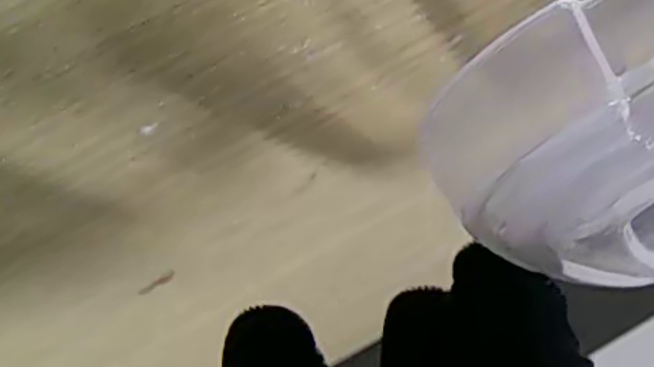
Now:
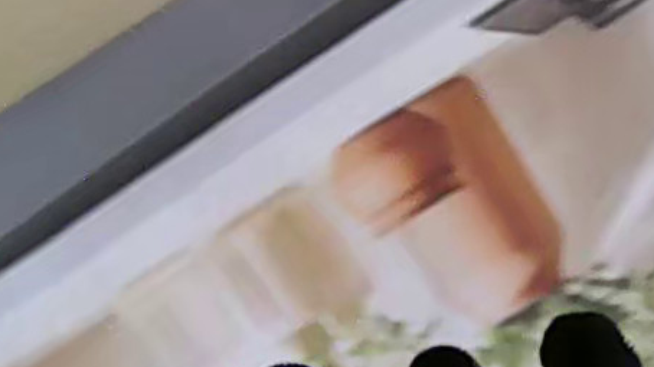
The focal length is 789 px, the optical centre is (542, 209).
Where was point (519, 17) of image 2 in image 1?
out of view
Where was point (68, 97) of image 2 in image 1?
out of view
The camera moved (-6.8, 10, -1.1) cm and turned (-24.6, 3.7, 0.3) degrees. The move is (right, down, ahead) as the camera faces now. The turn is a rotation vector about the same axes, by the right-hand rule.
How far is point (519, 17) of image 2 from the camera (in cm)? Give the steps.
In image 1: out of view, so can't triangulate
Depth by eye ≈ 46.4 cm
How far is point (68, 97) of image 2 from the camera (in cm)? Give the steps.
In image 1: out of view, so can't triangulate
Depth by eye ≈ 48.5 cm
